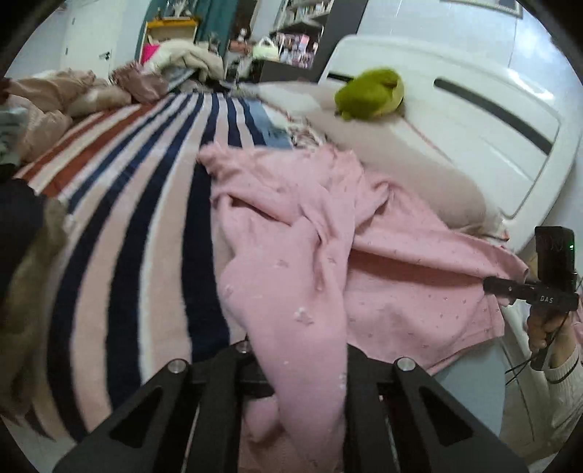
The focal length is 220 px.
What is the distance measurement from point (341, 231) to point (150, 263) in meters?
0.184

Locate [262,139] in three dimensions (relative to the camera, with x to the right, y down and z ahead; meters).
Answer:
(-0.074, -0.278, 0.533)

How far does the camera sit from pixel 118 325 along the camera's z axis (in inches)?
5.18

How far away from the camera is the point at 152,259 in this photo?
18.8 cm

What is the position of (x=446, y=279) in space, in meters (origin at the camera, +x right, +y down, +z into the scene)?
(0.168, 0.037, 0.197)

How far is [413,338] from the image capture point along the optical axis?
150mm

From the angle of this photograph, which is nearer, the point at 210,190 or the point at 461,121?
the point at 210,190

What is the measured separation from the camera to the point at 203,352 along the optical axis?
14.4cm

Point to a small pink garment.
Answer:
[313,233]

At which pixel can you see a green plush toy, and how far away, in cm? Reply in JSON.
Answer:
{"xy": [368, 95], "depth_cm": 60.0}

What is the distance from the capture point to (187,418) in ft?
0.172

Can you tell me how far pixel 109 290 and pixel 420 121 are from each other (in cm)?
101.7

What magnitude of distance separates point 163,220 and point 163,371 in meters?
0.211

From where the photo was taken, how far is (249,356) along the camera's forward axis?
0.267ft

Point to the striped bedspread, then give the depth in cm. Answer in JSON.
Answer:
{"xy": [146, 204], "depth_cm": 24.3}

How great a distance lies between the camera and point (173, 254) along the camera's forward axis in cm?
20.0

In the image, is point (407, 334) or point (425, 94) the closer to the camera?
point (407, 334)

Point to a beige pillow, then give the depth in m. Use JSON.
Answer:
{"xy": [401, 160], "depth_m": 0.447}

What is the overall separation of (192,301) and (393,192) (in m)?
0.349

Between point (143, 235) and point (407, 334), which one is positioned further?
point (143, 235)

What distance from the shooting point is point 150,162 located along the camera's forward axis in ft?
1.073

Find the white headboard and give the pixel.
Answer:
[485,109]
